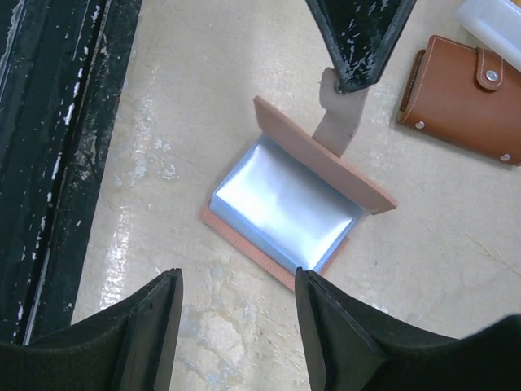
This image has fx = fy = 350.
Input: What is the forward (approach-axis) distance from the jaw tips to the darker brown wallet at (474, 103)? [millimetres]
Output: 168mm
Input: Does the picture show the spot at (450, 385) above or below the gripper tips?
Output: Below
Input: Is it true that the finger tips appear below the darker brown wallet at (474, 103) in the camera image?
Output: Yes
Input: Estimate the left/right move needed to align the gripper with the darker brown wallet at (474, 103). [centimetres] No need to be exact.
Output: Right: 19cm
